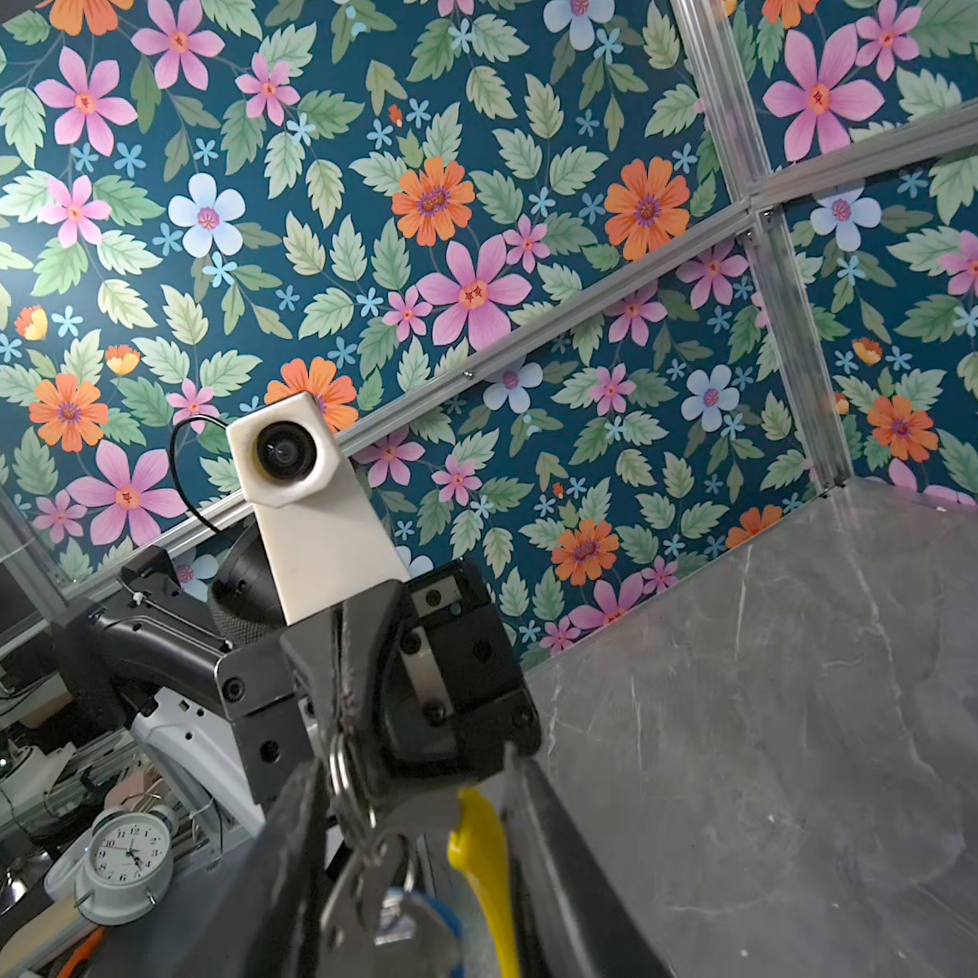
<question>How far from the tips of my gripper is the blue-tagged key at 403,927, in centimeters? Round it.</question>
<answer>Around 3 cm.</answer>
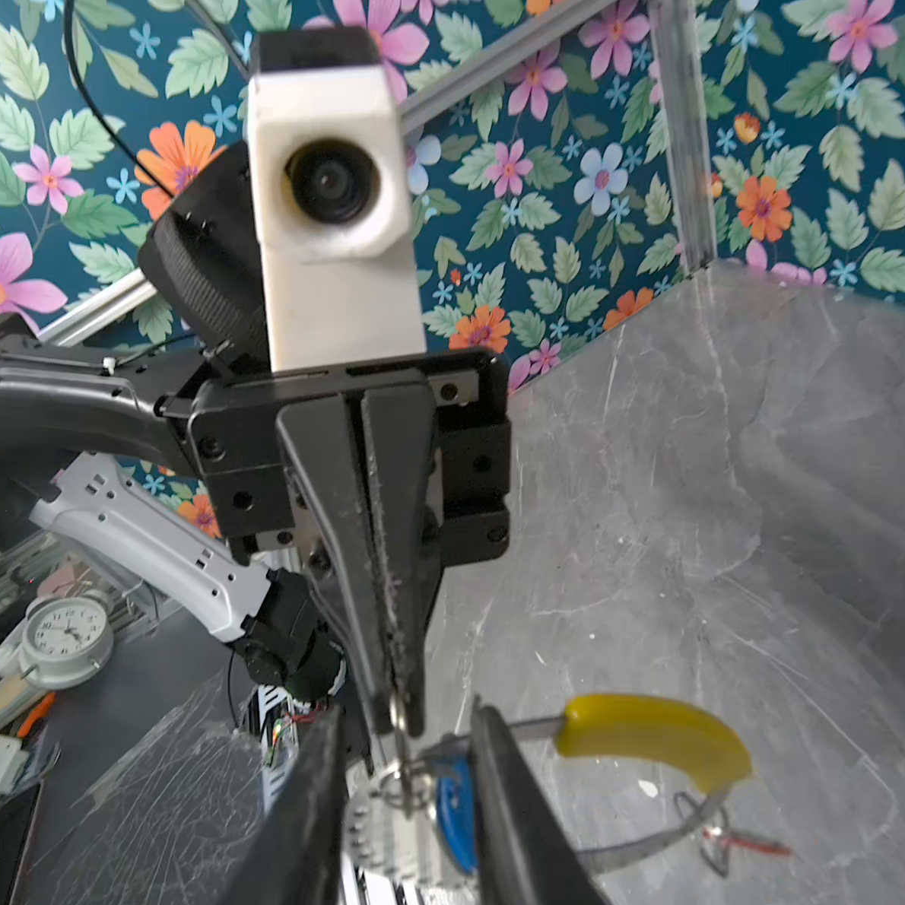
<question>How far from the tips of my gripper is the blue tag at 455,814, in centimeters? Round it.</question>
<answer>Around 2 cm.</answer>
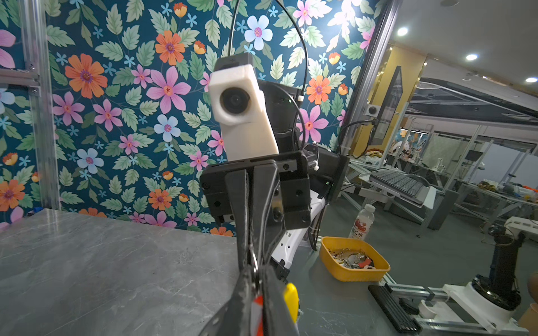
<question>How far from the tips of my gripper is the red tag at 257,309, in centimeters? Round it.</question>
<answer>Around 3 cm.</answer>
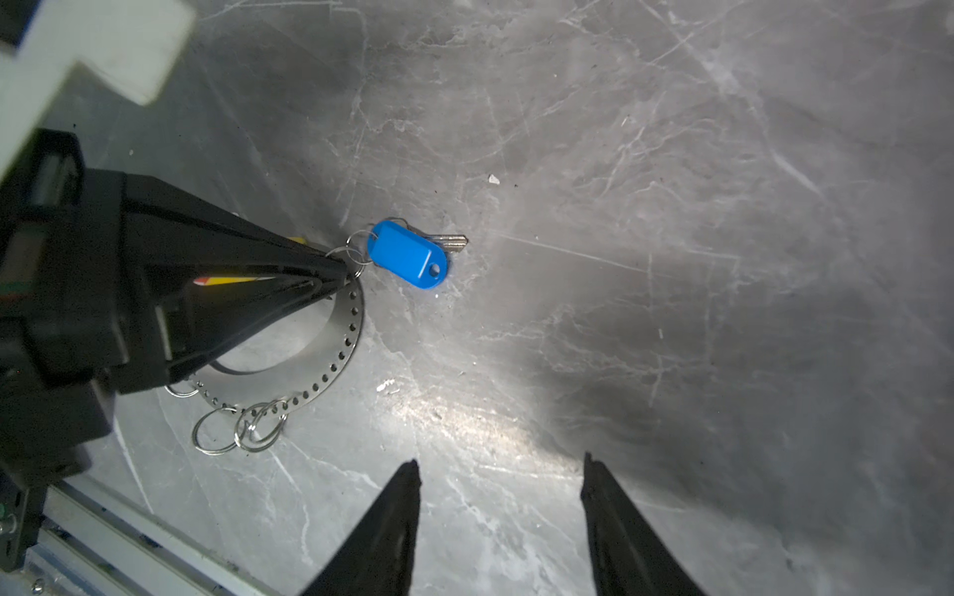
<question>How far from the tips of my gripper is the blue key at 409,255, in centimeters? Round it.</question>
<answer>Around 11 cm.</answer>
